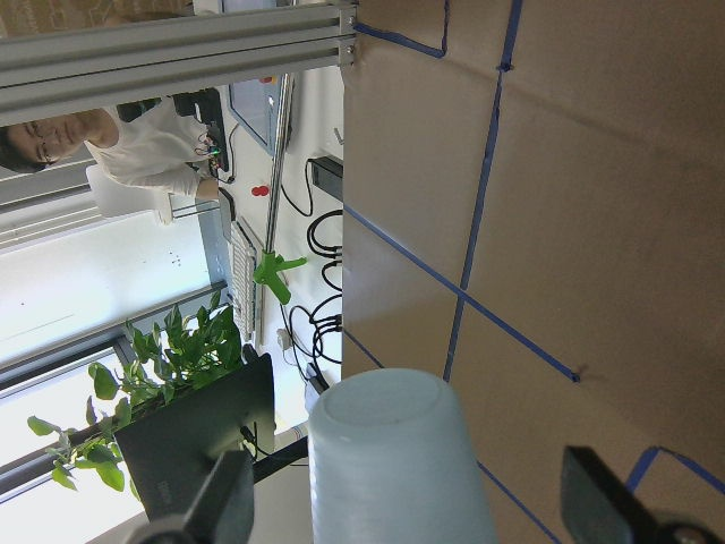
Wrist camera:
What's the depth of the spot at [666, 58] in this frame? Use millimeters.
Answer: 348 mm
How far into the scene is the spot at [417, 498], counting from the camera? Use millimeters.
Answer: 171 mm
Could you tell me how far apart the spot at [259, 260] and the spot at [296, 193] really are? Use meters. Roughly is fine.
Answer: 0.32 m
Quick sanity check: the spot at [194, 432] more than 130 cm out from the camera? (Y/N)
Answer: N
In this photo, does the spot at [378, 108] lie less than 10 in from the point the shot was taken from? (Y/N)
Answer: N
